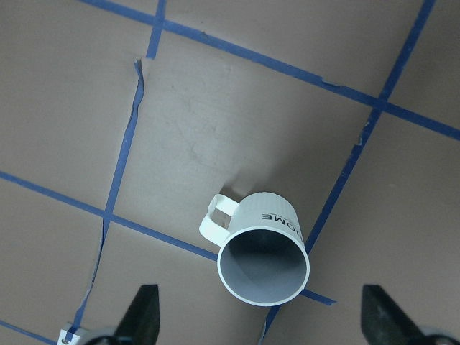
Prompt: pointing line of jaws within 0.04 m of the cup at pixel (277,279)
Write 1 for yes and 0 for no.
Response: 0

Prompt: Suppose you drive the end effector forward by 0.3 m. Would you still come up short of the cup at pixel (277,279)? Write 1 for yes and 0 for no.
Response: 0

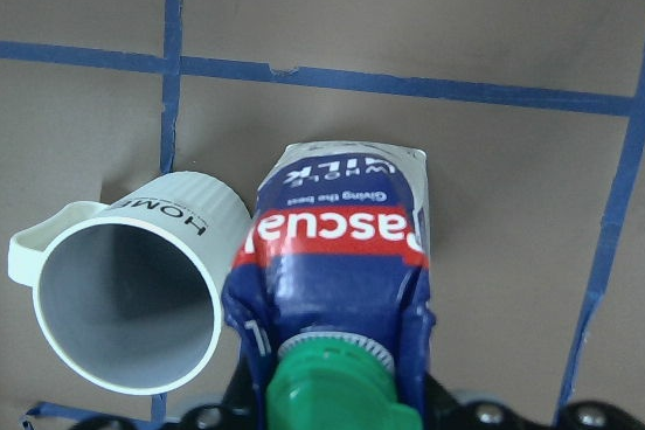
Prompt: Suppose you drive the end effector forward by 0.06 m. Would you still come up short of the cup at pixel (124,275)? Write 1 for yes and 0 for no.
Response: 1

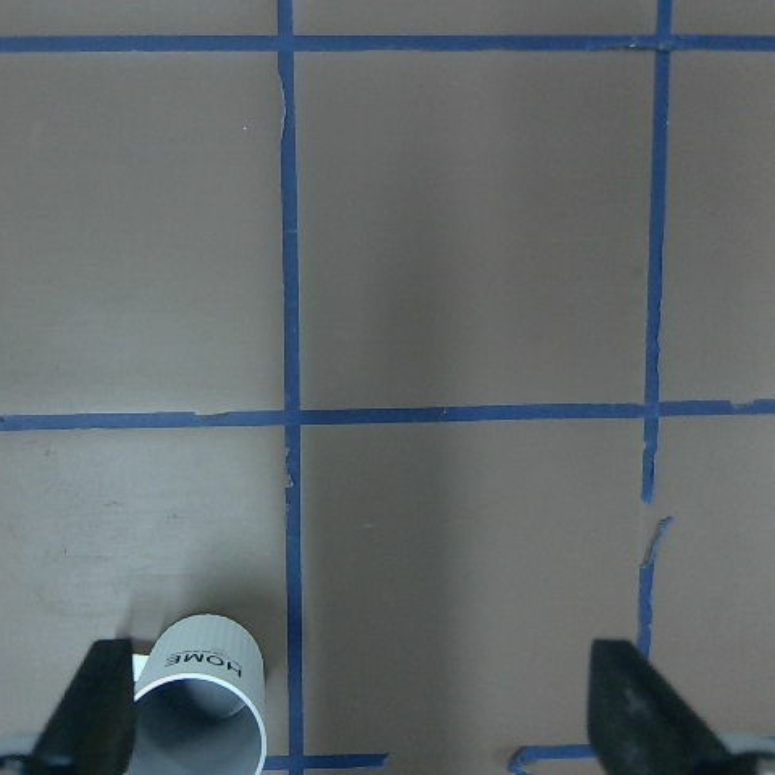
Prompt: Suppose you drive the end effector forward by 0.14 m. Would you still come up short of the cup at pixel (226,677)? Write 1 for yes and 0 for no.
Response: 1

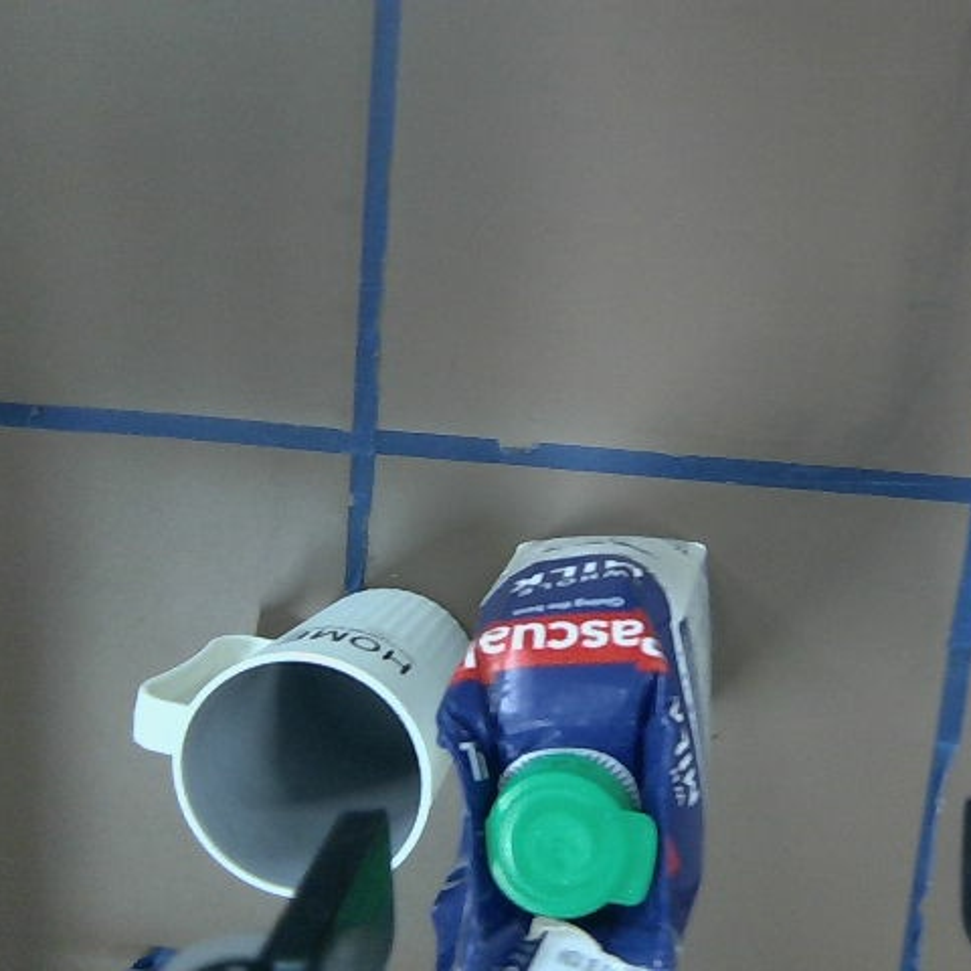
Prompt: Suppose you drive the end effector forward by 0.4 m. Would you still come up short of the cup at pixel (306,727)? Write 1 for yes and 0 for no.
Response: 0

